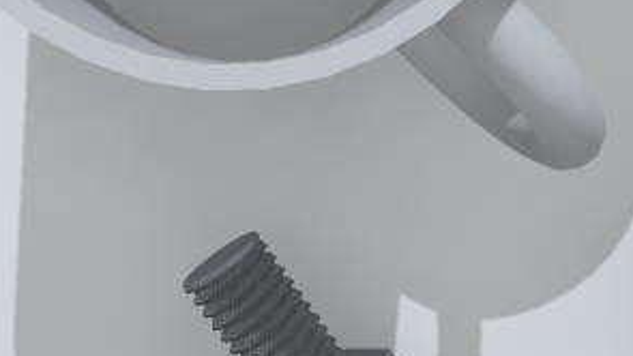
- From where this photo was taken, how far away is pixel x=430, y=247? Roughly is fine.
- roughly 20 cm
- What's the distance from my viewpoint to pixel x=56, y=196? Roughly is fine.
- roughly 19 cm
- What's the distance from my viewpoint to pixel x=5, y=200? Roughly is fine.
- roughly 19 cm
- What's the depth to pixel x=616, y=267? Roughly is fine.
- roughly 20 cm
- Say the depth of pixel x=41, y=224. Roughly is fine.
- roughly 19 cm
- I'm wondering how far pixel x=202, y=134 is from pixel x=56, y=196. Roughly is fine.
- roughly 3 cm
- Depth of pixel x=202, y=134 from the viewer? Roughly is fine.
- roughly 19 cm
